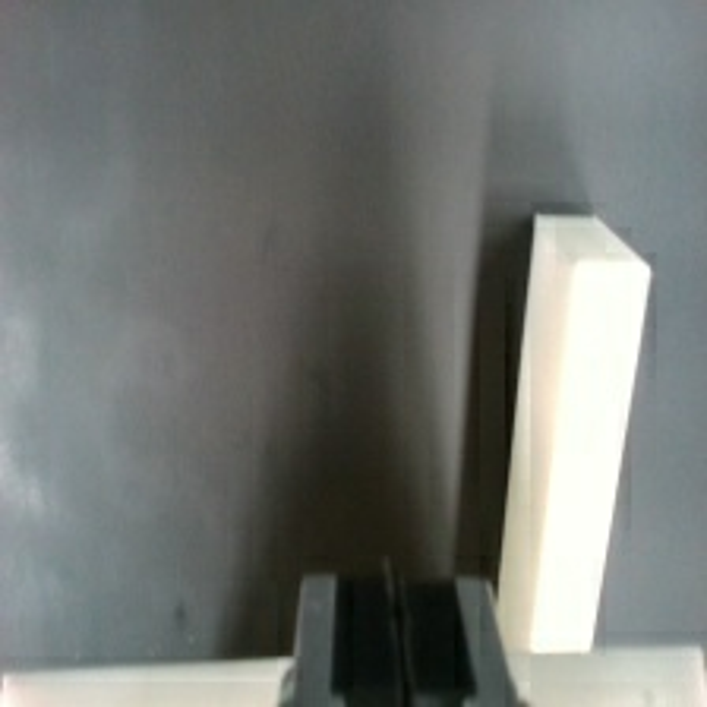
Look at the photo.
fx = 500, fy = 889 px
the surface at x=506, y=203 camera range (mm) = 161
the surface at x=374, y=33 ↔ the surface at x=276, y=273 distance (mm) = 51
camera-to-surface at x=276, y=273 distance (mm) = 161
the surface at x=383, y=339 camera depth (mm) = 168
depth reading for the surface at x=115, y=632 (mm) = 186
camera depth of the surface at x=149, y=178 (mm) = 152
